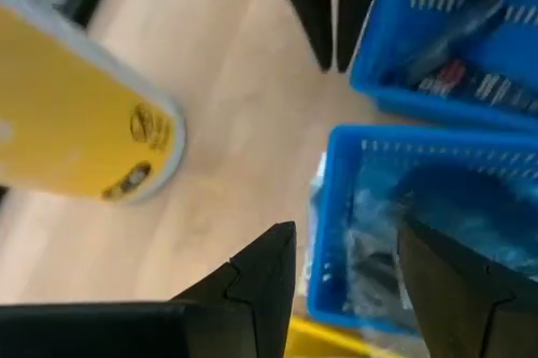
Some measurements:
Should you shift left or right to be lined up with the yellow canister at <76, 131>?
=> Left.
What's the remaining forward stroke to the yellow canister at <76, 131>?
=> 0.090 m.
